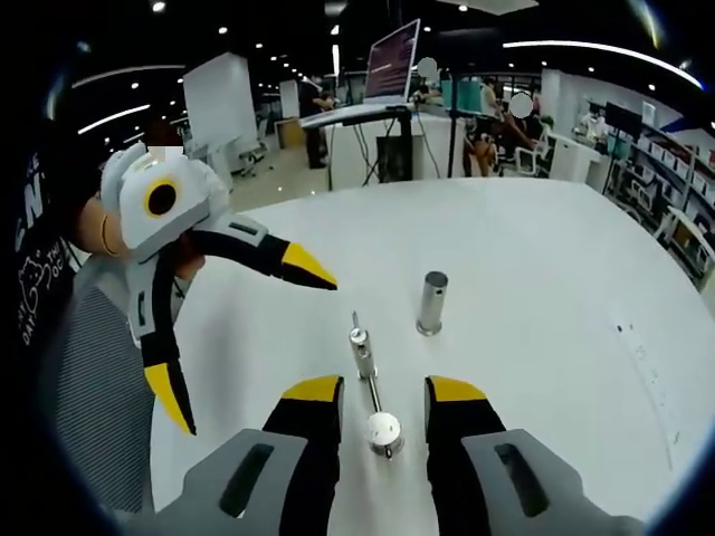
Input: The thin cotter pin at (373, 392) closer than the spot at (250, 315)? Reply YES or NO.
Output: YES
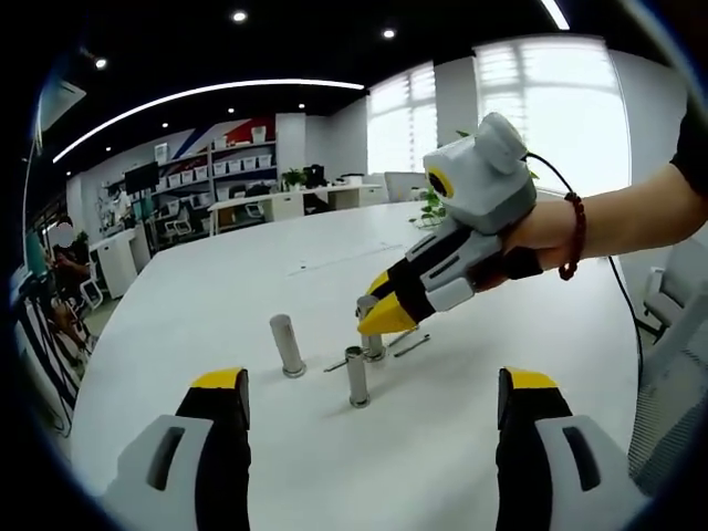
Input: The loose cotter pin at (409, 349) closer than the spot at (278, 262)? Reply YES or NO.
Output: YES
